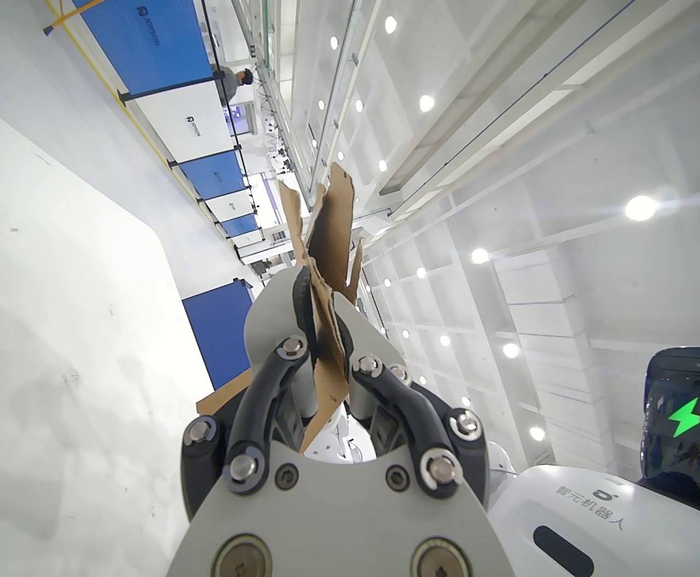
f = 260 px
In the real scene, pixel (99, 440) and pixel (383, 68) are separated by 18 ft, point to point.
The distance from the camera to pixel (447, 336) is 17 ft.
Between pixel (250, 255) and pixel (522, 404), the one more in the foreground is pixel (522, 404).
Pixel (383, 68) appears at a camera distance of 13 ft.
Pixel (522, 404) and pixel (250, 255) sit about 21 ft from each other.
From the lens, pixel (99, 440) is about 1 ft away.
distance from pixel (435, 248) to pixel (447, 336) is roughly 6 ft
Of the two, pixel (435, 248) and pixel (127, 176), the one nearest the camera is pixel (127, 176).
